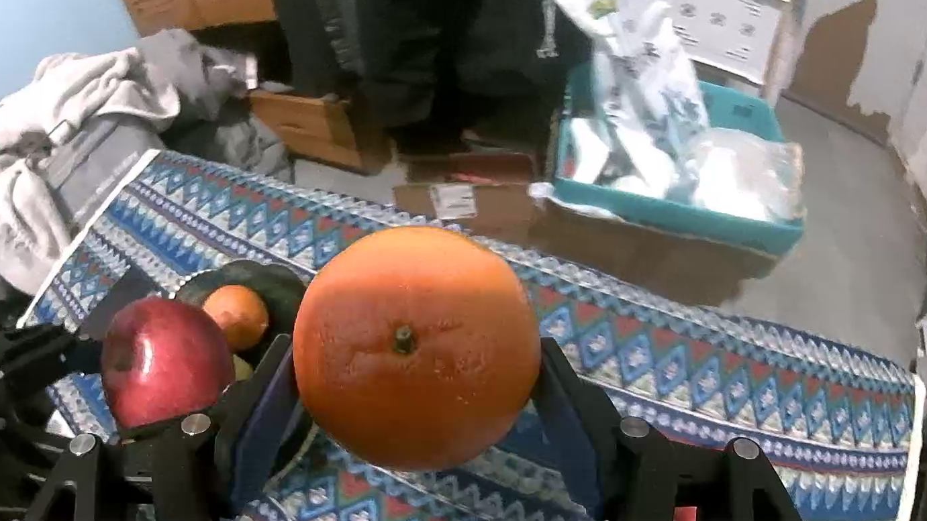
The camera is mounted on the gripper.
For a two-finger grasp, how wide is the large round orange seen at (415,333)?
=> 2.4 inches
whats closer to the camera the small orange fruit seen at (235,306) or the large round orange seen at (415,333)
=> the large round orange
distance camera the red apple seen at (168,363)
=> 5.6 inches
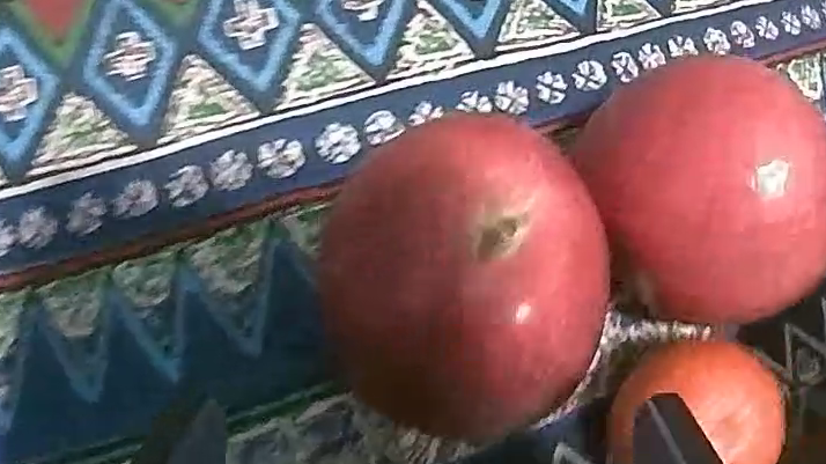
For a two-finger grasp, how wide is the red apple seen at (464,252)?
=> 2.5 inches
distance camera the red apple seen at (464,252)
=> 5.5 inches
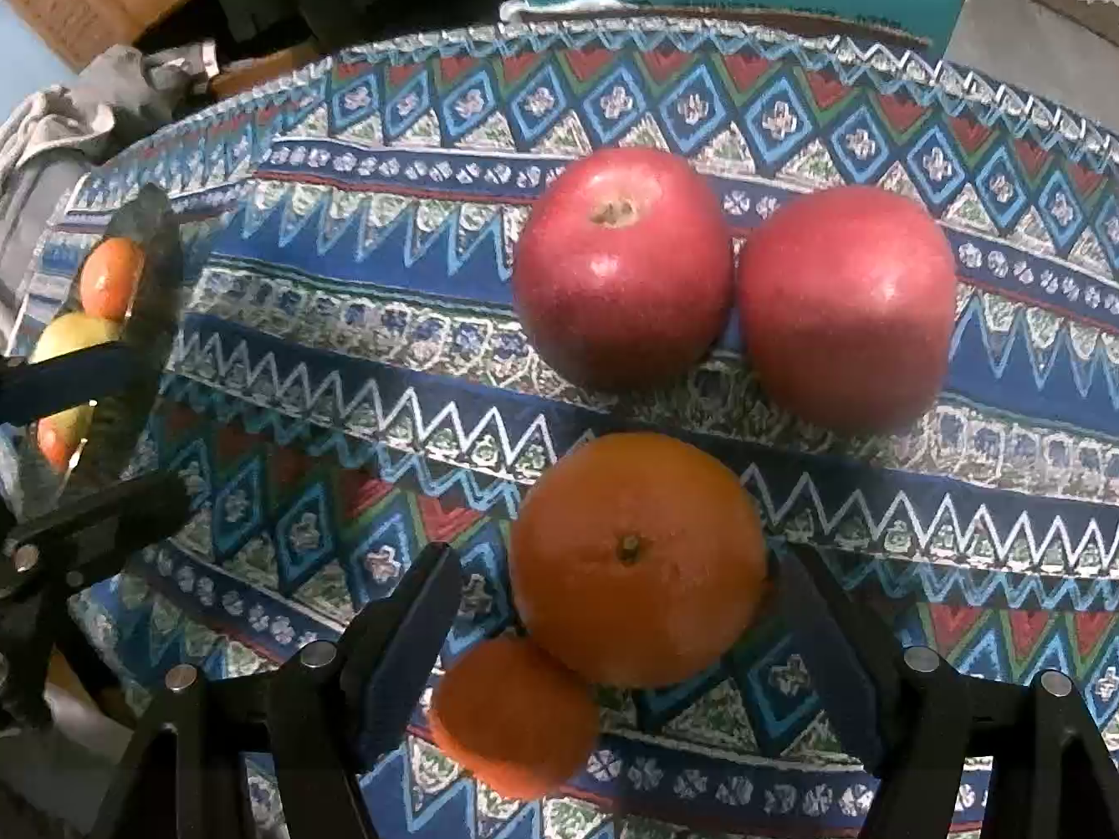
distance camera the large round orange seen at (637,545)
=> 4.2 inches
